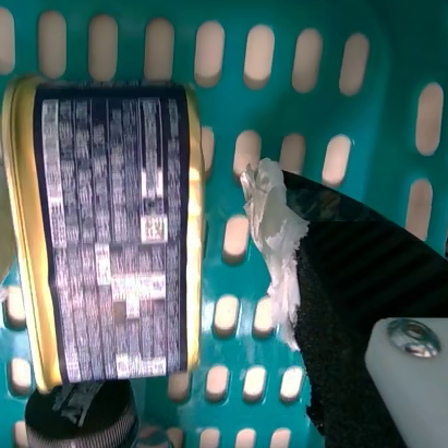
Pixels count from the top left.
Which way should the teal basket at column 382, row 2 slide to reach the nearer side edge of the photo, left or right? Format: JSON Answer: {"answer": "right"}
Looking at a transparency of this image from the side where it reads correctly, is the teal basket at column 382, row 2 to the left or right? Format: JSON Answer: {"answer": "right"}
